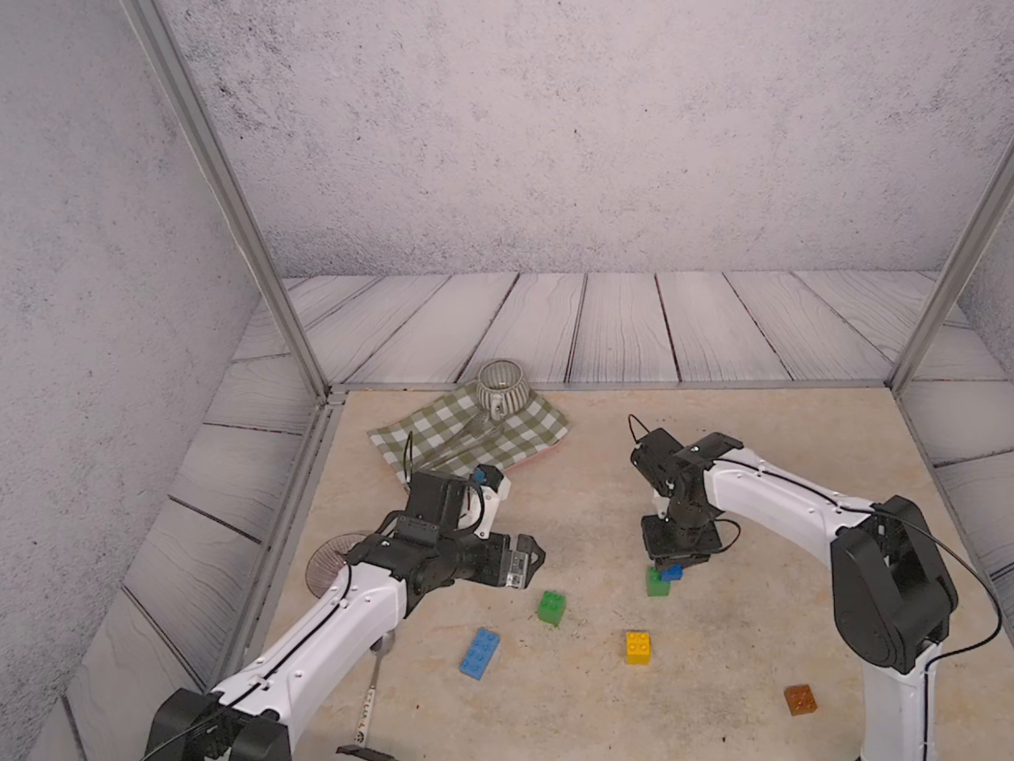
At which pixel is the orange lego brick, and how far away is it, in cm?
(799, 699), 82.7 cm
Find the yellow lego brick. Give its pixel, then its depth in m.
(638, 645), 0.855 m
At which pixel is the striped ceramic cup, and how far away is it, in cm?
(503, 390), 113.1 cm
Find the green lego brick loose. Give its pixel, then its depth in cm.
(550, 605), 90.0 cm
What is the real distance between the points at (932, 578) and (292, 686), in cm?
53.6
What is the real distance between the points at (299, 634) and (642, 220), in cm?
80.2
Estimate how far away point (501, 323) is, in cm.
115.8
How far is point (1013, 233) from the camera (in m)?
0.944
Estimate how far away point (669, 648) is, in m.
0.892
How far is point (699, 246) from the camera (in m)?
1.045
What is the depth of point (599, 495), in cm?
106.3
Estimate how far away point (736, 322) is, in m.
1.170
